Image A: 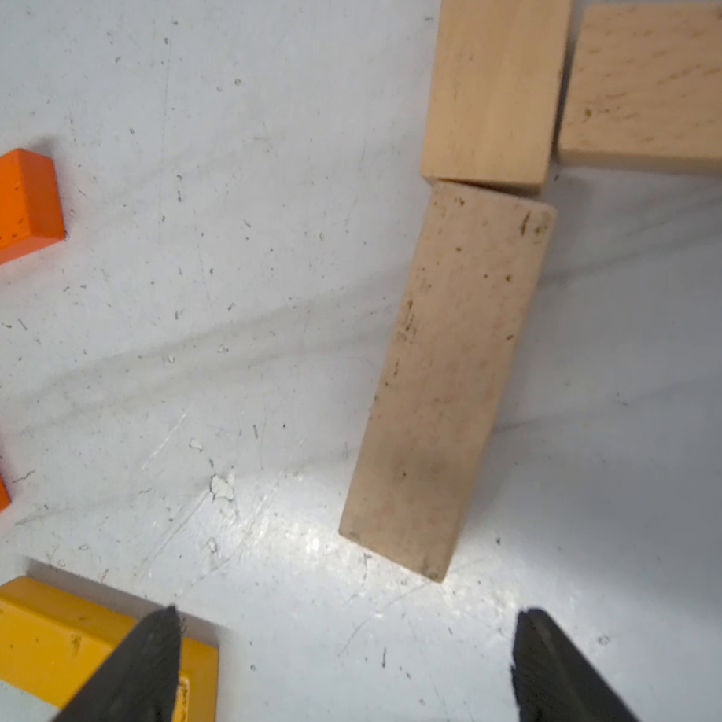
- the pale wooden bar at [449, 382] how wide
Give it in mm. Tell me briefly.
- It's about 29 millimeters across.
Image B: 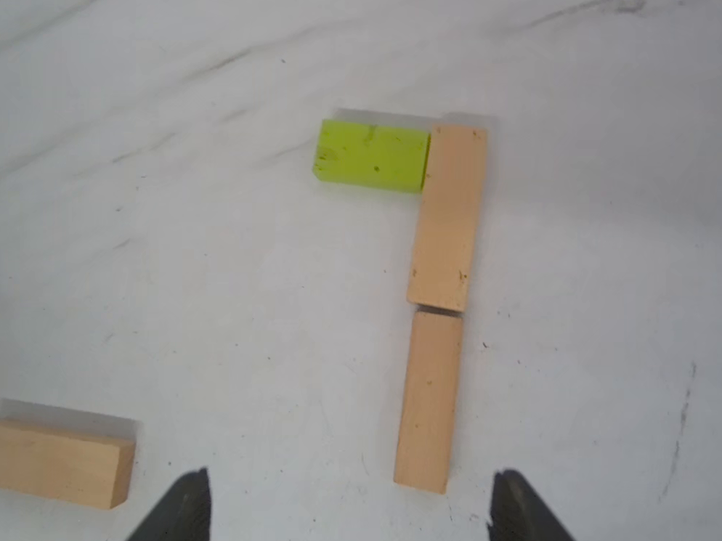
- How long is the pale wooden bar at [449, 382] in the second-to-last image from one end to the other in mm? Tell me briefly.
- About 88 millimeters.
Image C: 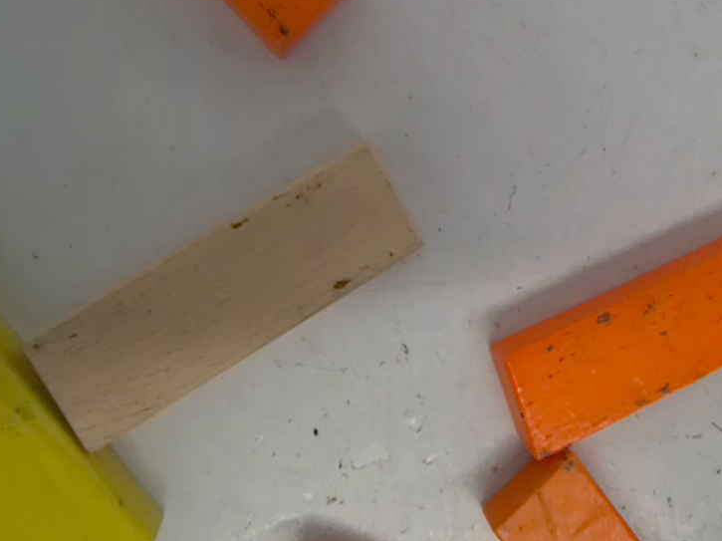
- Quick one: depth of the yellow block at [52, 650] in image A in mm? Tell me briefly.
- The camera is 178 millimeters from the yellow block at [52, 650] in image A.
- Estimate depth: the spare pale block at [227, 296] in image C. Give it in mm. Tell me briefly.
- Roughly 157 millimeters from the viewpoint.
